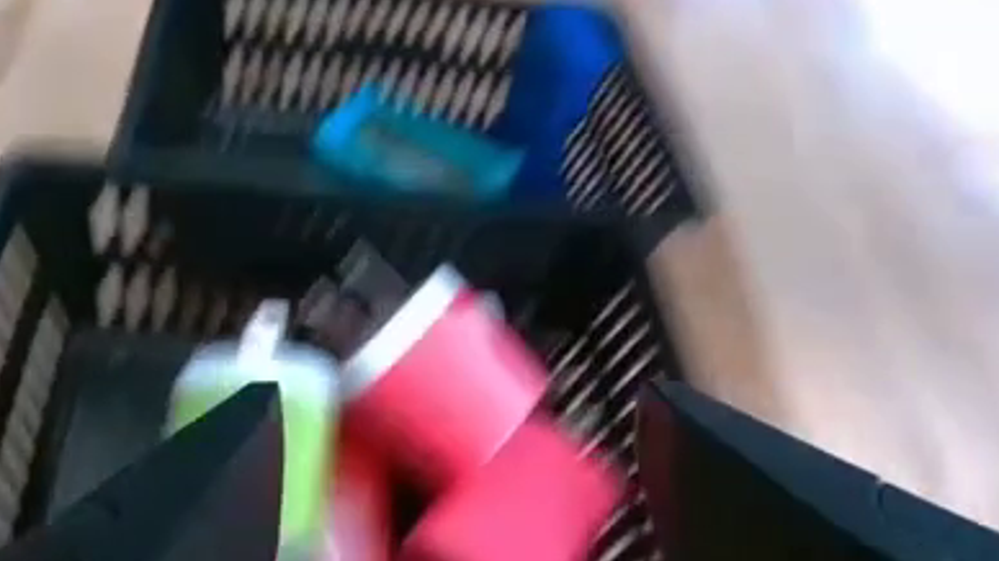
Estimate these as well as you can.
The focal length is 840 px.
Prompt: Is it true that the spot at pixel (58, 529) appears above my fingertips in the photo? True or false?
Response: false

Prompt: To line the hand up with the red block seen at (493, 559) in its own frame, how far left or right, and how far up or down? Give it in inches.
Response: 0.3 in right, 2.0 in down

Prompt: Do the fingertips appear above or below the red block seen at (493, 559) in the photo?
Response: above

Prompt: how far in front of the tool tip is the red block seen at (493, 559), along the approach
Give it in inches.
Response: 1.2 in

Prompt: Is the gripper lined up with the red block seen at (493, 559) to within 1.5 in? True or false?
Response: false

